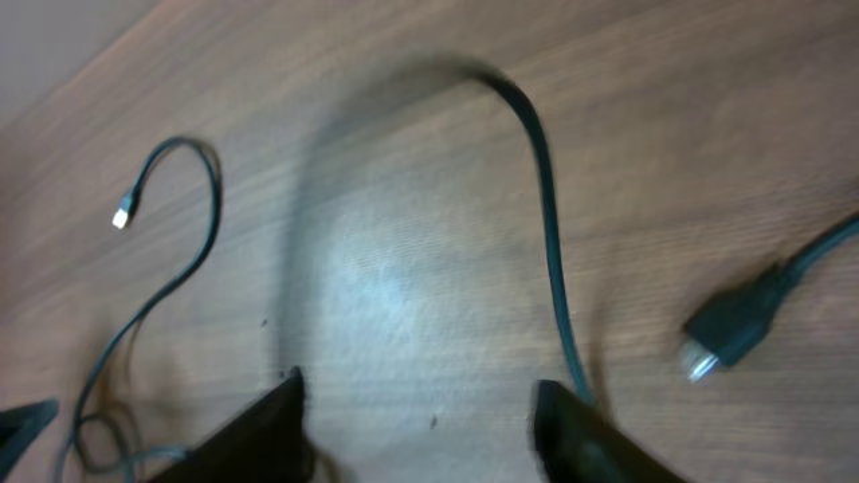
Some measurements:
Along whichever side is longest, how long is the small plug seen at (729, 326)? 5.1 cm
